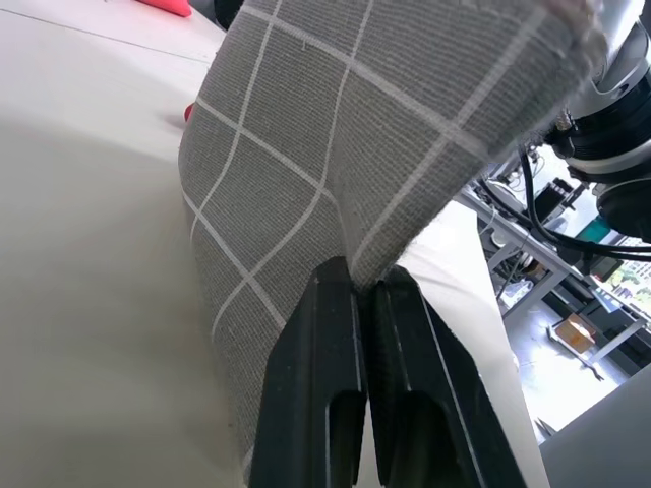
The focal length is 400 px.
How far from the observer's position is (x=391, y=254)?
0.239 ft

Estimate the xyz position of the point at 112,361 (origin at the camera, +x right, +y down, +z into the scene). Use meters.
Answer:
(-0.053, 0.030, 0.101)

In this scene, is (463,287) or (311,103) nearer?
(311,103)

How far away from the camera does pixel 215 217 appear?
0.145 meters

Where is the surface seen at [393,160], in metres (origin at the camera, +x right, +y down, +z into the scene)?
(0.013, -0.016, 0.076)

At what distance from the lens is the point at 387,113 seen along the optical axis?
8.1 centimetres

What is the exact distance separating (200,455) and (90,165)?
0.385ft

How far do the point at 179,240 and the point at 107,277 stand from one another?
0.026 metres

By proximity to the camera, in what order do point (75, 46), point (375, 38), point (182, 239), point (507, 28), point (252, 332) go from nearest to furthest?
1. point (507, 28)
2. point (375, 38)
3. point (252, 332)
4. point (182, 239)
5. point (75, 46)

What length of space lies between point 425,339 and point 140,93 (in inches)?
9.43

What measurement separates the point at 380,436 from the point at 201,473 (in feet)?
0.162

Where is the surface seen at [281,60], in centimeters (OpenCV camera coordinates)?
(-1.3, -5.8, 12.6)

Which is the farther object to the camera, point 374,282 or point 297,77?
point 297,77

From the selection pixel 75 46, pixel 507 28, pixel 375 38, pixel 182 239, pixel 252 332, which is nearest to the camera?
pixel 507 28

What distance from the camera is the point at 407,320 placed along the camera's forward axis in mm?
66

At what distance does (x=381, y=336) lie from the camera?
0.066 meters

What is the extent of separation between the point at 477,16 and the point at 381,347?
0.195ft

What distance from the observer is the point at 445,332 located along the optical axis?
6.6 centimetres

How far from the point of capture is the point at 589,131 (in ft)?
0.777

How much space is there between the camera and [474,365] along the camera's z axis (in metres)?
0.063

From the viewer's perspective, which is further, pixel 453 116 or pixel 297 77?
pixel 297 77

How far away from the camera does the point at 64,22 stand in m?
0.256

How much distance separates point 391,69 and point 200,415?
9.4 centimetres
